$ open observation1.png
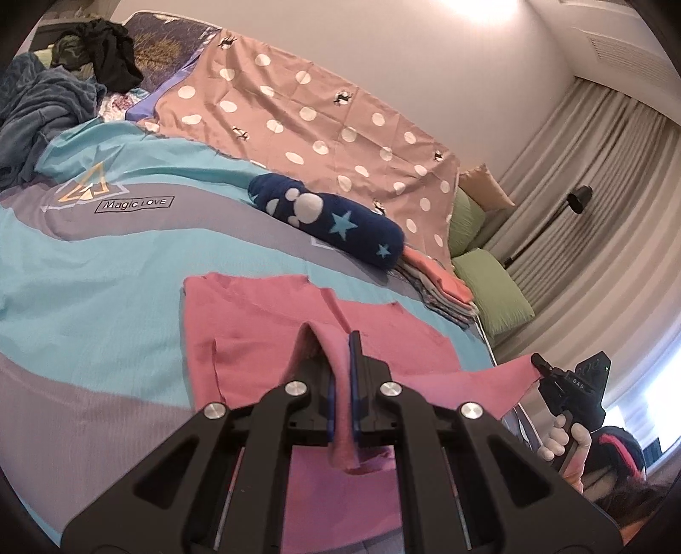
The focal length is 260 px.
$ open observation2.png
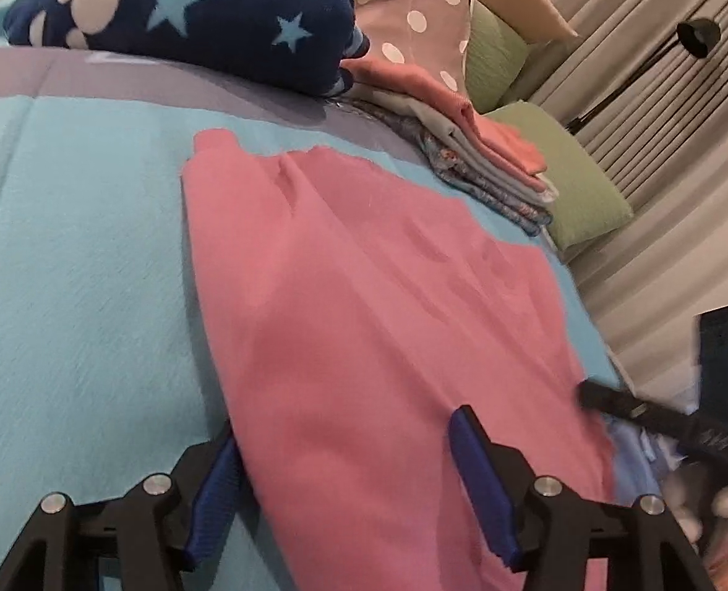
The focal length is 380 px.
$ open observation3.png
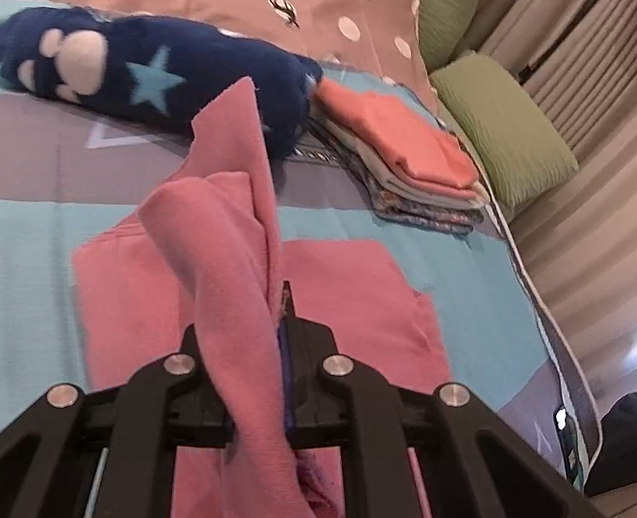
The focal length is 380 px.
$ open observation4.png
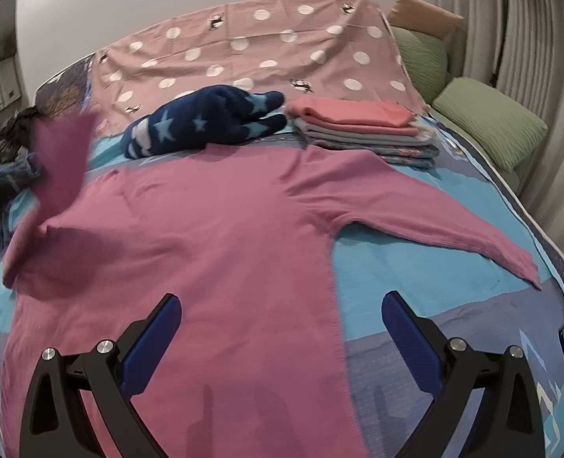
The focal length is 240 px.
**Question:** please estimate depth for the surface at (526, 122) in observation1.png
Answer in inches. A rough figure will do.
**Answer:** 48 in

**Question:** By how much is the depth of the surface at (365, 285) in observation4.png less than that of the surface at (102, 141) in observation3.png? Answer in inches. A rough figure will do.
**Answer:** 3 in

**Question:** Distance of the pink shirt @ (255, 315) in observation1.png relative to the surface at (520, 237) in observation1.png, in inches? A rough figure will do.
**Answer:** 63 in

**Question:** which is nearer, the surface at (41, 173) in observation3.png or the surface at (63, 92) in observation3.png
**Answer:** the surface at (41, 173) in observation3.png

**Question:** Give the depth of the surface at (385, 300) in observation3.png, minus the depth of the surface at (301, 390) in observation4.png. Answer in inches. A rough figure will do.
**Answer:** 8 in

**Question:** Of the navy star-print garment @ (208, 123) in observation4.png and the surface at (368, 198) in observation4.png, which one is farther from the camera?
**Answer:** the navy star-print garment @ (208, 123) in observation4.png

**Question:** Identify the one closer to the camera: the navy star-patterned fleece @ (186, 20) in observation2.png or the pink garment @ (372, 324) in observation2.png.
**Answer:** the pink garment

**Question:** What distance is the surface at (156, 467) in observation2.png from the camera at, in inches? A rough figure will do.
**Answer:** 3 in

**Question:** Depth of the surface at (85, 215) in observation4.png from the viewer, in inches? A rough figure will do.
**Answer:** 10 in

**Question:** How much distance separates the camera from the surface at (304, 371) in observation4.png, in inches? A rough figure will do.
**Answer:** 5 in

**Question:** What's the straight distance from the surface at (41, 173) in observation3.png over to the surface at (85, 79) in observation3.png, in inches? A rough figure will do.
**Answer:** 4 in

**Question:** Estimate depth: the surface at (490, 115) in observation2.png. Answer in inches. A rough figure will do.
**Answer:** 43 in

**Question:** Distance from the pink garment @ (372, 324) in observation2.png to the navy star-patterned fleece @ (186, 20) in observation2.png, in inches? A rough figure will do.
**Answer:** 9 in

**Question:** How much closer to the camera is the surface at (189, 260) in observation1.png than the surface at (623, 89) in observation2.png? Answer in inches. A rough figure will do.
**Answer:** 25 in

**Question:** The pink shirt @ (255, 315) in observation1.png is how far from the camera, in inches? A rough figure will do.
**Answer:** 11 in

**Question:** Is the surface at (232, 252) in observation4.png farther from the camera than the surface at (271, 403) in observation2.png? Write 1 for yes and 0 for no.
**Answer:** 1

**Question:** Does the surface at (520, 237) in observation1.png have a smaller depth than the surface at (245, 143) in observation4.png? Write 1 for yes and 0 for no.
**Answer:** 0

